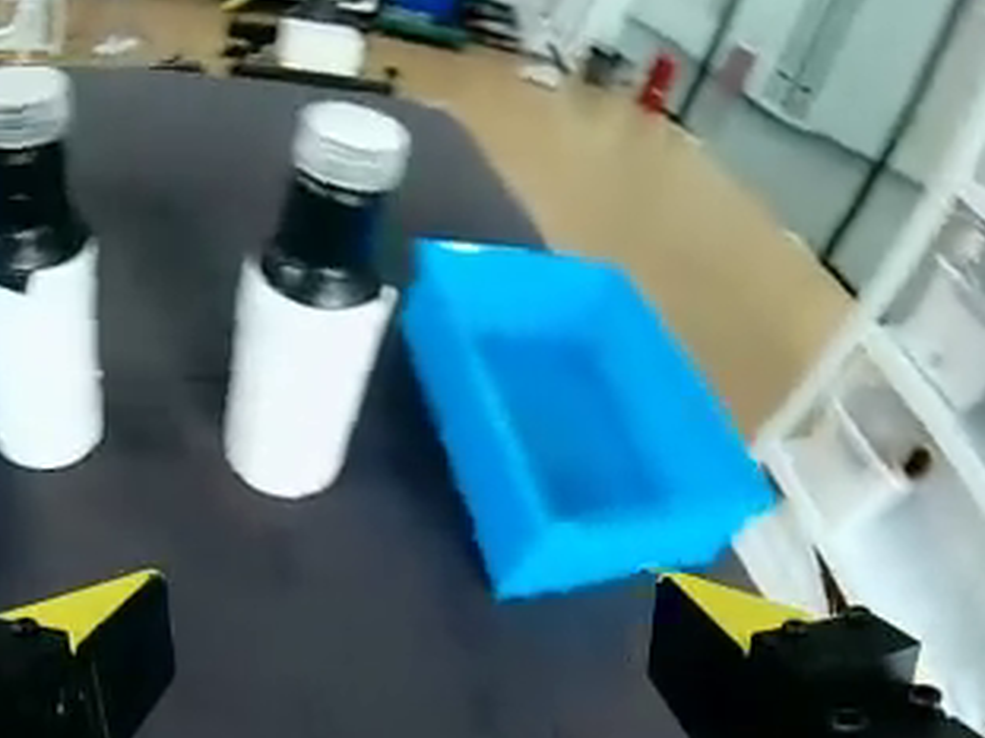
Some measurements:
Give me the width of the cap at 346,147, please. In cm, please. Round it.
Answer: Around 4cm, I'd say.
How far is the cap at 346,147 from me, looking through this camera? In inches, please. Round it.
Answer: The cap at 346,147 sits about 9in away.
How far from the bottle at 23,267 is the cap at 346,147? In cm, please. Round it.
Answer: About 14cm, straight-line.
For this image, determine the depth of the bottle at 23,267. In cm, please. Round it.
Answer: 22cm, roughly.
